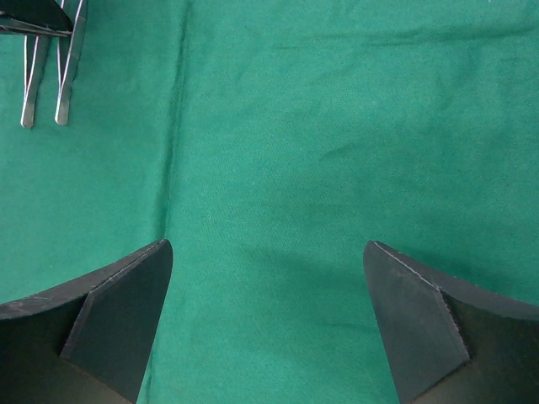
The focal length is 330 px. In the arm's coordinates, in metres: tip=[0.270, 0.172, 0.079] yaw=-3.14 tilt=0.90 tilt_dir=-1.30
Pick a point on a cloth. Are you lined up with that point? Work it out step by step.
Cloth: at (272, 135)
Where the gripper would land if it went straight down: (299, 227)
Gap right in the picture ≈ -0.019 m
Gap up in the picture ≈ 0.063 m
Picture right, in the arm's axes = (cos(yaw), sin(yaw)) = (cos(-3.14), sin(-3.14)) = (-1.000, -0.002)
Picture up, in the arm's axes = (-sin(yaw), cos(yaw)) = (0.002, -1.000)
Move = gap right × picture right + gap up × picture up = -0.019 × (-1.000, -0.002) + 0.063 × (0.002, -1.000) = (0.019, -0.063) m
Target = tip + move = (0.270, 0.172) + (0.019, -0.063) = (0.289, 0.109) m
Distance to move = √(0.019² + (-0.063)²) = 0.066 m
Lined up (within 0.02 m)? 0.066 ≥ 0.02, so no
